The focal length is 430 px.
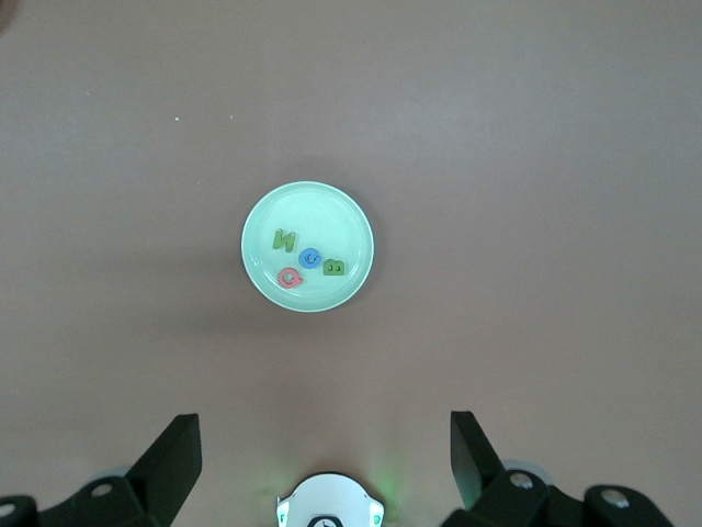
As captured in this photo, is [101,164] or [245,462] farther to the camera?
[245,462]

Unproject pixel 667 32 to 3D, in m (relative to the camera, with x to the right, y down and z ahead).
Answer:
(0.444, -0.329, 0.596)

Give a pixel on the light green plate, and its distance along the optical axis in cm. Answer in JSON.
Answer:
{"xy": [308, 246], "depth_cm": 65.9}

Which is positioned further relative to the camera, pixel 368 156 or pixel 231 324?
pixel 231 324

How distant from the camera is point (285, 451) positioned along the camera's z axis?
734mm

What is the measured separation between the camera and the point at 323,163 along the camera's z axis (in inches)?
25.12

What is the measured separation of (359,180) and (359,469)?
19.44 inches

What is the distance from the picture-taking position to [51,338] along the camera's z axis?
69.9 centimetres

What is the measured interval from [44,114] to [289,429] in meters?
0.625

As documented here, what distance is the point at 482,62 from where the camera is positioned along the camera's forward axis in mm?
607

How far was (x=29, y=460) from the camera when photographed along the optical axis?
744 millimetres

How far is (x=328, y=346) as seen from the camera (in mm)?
695

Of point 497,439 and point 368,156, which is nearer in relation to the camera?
point 368,156

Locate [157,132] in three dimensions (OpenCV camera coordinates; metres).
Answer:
(-0.294, -0.199, 0.632)

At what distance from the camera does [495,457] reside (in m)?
0.118

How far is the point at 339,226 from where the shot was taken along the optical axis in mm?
652

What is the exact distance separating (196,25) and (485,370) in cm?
68.7

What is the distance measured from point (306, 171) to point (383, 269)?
19.1 centimetres
